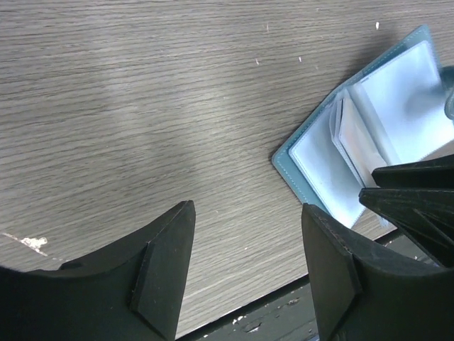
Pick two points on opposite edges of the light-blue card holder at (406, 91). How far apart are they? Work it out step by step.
Actual size ≈ 16.2 cm
Edge pixels: (298, 196), (450, 66)
Size in pixels = √((450 - 298)² + (196 - 66)²) = 200 px
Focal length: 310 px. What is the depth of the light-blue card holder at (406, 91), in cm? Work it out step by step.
Depth = focal length × actual size / size in pixels = 310 × 16.2 / 200 = 25.1 cm
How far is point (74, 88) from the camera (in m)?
0.156
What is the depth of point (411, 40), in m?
0.233
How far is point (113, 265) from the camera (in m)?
0.073
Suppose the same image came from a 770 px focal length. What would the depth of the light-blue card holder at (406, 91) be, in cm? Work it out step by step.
Depth = focal length × actual size / size in pixels = 770 × 16.2 / 200 = 62.4 cm
